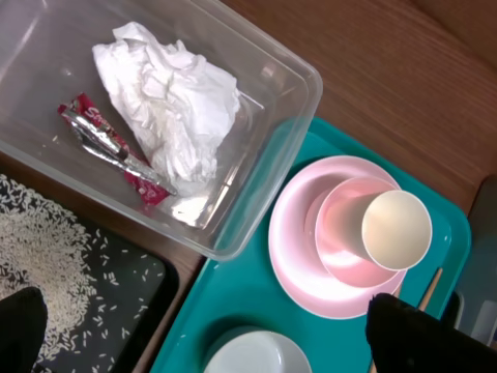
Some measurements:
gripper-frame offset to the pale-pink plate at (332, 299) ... right: 14.6 cm, down: 22.0 cm and forward: 22.6 cm
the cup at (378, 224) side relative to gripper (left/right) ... right
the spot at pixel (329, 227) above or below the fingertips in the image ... above
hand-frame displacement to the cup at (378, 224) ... right: 16.5 cm, down: 10.3 cm and forward: 20.7 cm
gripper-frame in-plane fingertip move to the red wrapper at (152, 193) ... left: 5.7 cm and down: 8.4 cm
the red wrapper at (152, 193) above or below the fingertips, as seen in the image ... above
